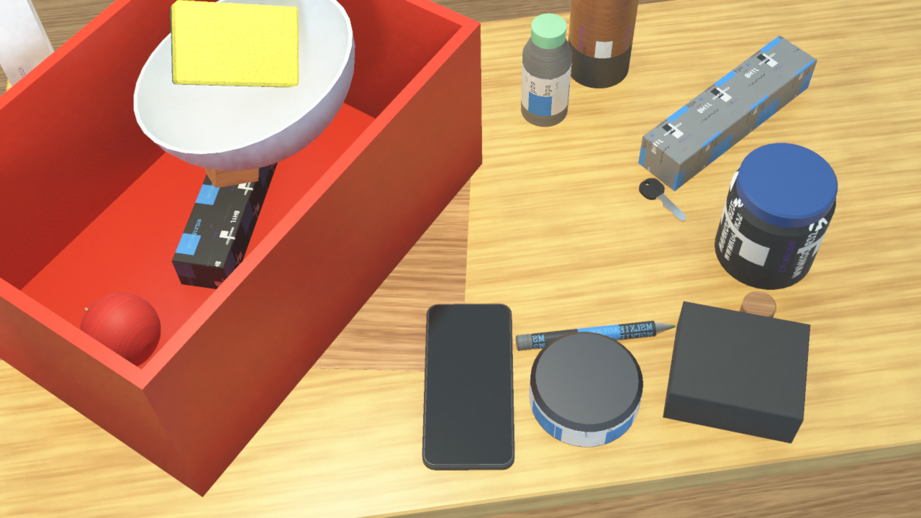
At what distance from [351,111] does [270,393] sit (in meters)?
0.311

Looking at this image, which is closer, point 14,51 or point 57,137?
point 57,137

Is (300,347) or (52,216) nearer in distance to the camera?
(300,347)

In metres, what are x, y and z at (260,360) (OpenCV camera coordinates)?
(-0.144, 0.073, 0.788)

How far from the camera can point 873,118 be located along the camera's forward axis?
1006 millimetres

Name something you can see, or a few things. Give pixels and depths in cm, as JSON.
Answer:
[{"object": "phone", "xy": [468, 388], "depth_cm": 84.8}]

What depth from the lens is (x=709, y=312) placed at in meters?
0.844

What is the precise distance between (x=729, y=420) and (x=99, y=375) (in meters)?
0.451

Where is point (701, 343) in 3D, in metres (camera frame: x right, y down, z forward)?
(0.182, 0.064, 0.828)

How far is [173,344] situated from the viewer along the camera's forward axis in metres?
0.689

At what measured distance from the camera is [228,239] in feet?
2.945

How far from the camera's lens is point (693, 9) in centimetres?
109.3

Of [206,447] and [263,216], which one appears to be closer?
[206,447]

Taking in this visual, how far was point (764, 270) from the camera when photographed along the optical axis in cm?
87.5

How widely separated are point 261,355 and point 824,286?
461 mm

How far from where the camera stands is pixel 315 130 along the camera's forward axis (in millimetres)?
816

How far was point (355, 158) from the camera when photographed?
2.534 feet

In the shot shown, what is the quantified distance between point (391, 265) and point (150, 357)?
208mm
